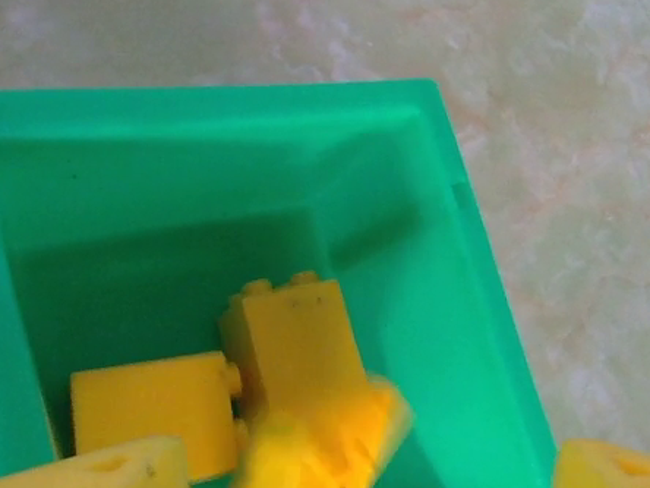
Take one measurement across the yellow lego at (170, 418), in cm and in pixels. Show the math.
Actual size ~ 3.8 cm
Edge pixels: (75, 425), (231, 414)
Size in the image = sqrt((231 - 75)**2 + (425 - 414)**2) = 156 px
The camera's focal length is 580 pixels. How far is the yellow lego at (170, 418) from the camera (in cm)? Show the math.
Depth = focal length * actual size / size in the image = 580 * 3.8 / 156 = 14.1 cm
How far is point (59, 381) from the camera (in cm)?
16.6
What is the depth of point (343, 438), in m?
0.15
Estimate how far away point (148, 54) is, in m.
0.21
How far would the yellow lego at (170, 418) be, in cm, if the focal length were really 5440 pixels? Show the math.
Depth = focal length * actual size / size in the image = 5440 * 3.8 / 156 = 132.5 cm
